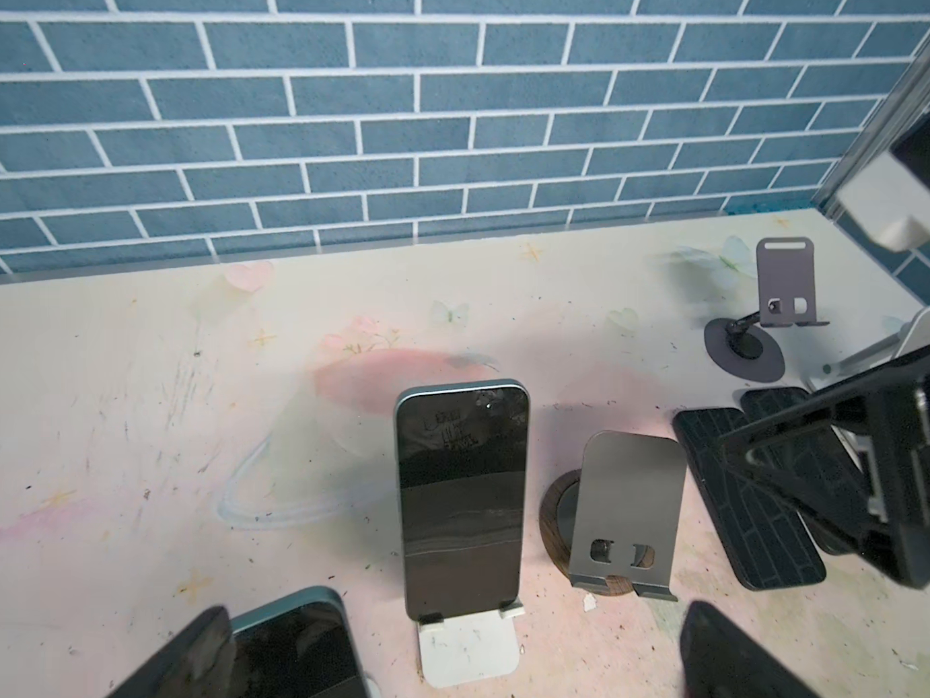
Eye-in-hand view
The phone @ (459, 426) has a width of 2.7in.
